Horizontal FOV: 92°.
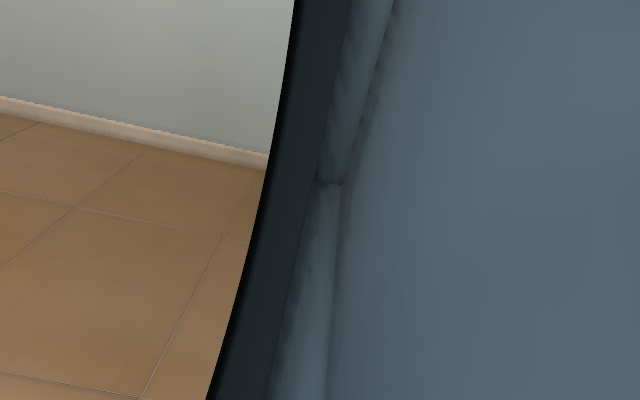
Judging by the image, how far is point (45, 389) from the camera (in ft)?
2.516

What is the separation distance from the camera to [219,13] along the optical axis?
131.6cm

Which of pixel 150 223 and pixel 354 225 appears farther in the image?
pixel 150 223

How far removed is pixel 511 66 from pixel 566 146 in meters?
0.124

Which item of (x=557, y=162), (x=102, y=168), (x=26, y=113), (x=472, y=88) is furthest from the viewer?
(x=26, y=113)

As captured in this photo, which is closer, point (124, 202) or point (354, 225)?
point (354, 225)

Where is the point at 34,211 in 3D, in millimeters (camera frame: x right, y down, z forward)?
(-1102, 44, 1198)

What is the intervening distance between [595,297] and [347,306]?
27.67 inches

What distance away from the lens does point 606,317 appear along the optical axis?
0.155m

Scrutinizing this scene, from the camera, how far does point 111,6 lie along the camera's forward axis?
4.403 ft

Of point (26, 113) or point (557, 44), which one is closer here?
point (557, 44)

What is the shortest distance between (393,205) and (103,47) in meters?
1.603

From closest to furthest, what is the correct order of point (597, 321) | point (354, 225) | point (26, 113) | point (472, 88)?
point (597, 321)
point (472, 88)
point (354, 225)
point (26, 113)

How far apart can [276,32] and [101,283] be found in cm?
117.1

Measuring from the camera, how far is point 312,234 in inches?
54.93

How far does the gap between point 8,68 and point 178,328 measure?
5.418 ft

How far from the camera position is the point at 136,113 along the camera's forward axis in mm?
1624

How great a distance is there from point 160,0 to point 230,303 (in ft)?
4.183

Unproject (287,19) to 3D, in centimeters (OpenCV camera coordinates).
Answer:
(-13.7, -75.8, 130.4)

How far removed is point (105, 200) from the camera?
1.318 metres

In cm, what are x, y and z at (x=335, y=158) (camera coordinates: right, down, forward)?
(8.3, -22.2, 166.1)

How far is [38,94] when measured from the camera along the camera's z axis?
1.617 meters

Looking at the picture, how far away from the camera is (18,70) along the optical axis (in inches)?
61.09
